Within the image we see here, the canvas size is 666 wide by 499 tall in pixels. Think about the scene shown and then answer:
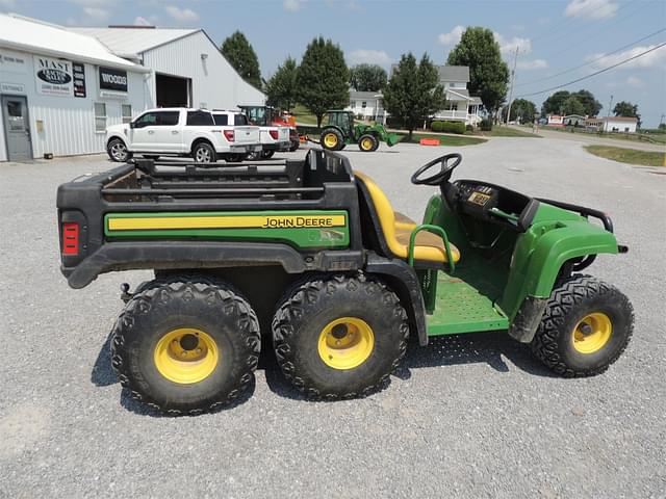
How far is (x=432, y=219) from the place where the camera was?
4.48 meters

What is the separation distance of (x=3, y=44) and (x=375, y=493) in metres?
16.5

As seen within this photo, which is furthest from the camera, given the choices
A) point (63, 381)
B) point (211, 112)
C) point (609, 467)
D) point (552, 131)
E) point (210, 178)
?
point (552, 131)

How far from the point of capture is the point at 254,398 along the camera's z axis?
3139 mm

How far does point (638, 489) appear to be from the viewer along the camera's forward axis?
2.49 meters

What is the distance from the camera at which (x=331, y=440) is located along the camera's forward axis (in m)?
2.79

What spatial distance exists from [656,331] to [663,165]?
22111 mm

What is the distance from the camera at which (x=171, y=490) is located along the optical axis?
239 centimetres

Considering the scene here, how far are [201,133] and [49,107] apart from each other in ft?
17.2

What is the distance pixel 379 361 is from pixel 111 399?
66.7 inches

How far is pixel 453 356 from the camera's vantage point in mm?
3773

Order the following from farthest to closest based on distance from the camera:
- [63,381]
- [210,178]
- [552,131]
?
[552,131]
[210,178]
[63,381]

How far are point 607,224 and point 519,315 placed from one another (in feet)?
3.22

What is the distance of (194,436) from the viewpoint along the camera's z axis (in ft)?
9.13

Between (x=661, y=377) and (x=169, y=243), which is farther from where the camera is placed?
(x=661, y=377)

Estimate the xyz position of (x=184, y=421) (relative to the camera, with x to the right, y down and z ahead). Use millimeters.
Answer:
(-875, 1016, 2910)

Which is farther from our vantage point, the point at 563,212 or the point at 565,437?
the point at 563,212

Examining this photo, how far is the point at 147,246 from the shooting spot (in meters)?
2.72

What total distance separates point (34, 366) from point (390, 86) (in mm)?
41161

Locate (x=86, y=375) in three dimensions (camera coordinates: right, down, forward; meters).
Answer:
(-1.67, 0.86, 3.35)

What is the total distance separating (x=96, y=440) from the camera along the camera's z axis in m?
2.72

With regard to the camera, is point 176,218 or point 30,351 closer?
point 176,218

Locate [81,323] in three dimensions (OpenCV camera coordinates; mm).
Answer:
(-2104, 623, 4129)
